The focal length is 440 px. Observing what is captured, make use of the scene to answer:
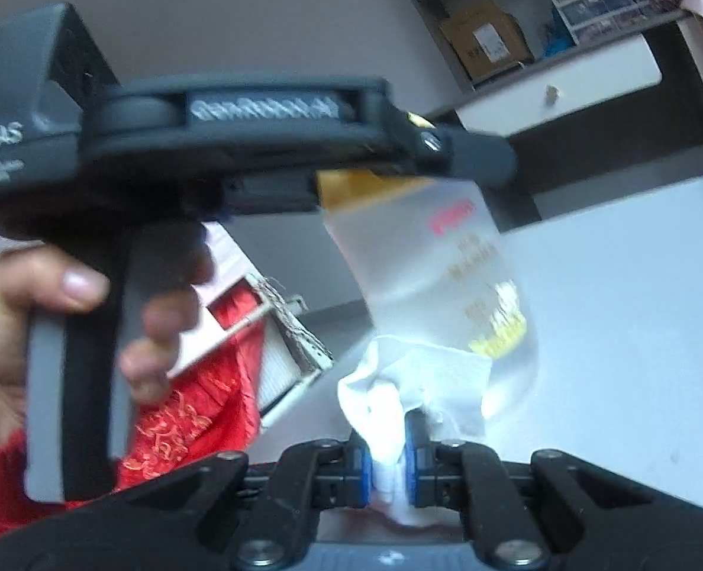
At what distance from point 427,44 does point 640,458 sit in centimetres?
249.6

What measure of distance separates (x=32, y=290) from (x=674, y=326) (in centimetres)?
31.7

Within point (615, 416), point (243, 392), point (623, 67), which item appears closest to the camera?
point (615, 416)

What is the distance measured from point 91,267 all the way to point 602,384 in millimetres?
244

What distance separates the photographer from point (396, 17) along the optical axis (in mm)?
2167

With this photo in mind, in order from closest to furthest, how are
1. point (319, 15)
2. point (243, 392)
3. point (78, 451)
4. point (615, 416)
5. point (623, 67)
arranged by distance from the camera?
point (78, 451)
point (615, 416)
point (243, 392)
point (623, 67)
point (319, 15)

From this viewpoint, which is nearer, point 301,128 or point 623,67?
point 301,128

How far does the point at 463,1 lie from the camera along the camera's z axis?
192.7 centimetres

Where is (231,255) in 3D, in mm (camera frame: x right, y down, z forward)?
(-260, -67, 924)

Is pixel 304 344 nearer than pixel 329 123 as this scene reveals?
No

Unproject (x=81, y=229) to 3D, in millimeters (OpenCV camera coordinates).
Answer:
(-100, -22, 138)

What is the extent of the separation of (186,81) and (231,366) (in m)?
0.83

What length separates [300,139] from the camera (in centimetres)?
11.2

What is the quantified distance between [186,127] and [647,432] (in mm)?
205

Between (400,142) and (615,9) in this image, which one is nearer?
(400,142)

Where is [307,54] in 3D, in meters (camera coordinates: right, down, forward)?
(-0.319, -1.499, 2.555)

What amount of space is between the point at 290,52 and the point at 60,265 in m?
2.94

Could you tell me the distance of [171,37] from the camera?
295.1cm

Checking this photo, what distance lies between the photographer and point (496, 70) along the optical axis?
1893mm

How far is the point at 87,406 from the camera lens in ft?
0.45

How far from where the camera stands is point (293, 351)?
99.5cm

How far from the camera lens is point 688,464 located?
119 mm

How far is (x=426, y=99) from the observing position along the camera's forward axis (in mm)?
2328
